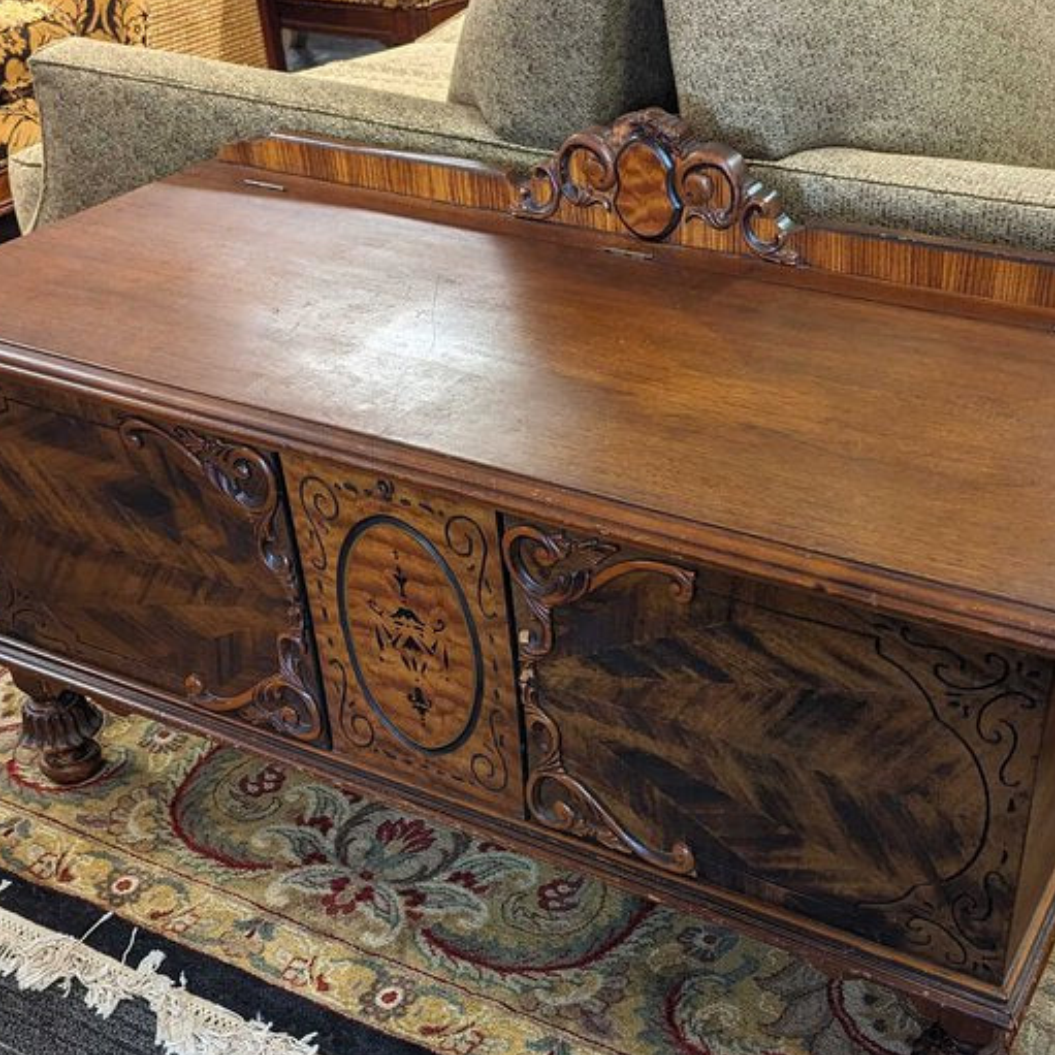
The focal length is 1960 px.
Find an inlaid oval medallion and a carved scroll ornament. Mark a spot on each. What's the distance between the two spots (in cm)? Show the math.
Inlaid oval medallion: at (409, 634), depth ≈ 171.3 cm
Carved scroll ornament: at (661, 184), depth ≈ 183.5 cm
Offset in the image plane ≈ 47.9 cm
Depth offset = 183.5 - 171.3 = 12.2 cm
Straight-line distance = sqrt(offset in the image plane^2 + depth offset^2) = sqrt(47.9^2 + 12.2^2) = 49.4 cm
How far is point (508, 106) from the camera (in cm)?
191.3
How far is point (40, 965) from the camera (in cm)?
190.9
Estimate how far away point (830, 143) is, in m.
1.860
